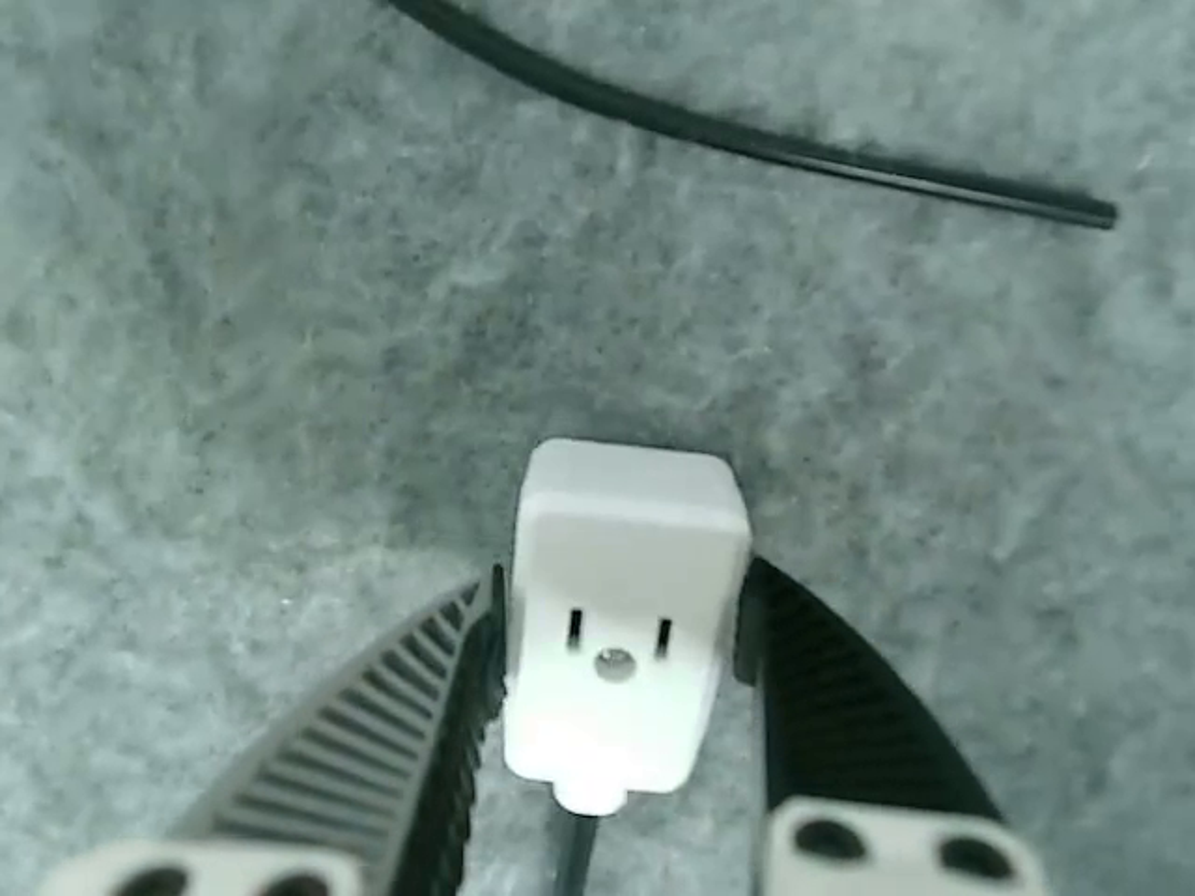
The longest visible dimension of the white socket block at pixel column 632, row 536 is 5.4 centimetres.
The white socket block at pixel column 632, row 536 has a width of 2.9 centimetres.
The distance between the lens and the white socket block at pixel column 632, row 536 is 10.6 centimetres.
